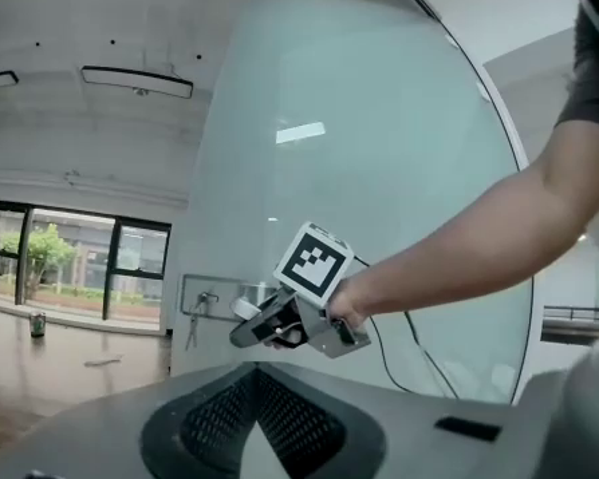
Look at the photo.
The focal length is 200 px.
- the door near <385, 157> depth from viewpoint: 3.2 ft
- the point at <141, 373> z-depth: 4.3 ft
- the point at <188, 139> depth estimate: 9.5 ft
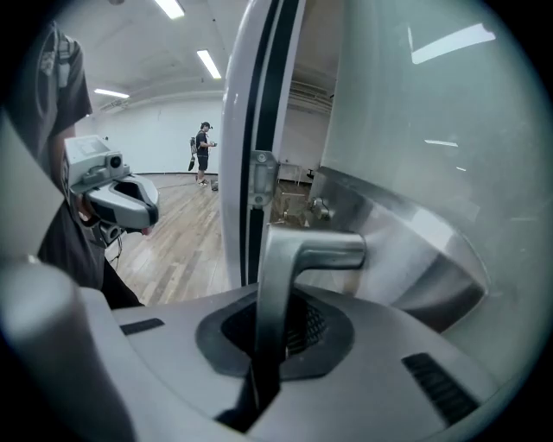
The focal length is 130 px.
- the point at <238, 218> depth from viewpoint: 0.6 ft
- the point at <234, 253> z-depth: 0.7 ft
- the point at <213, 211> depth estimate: 7.7 ft
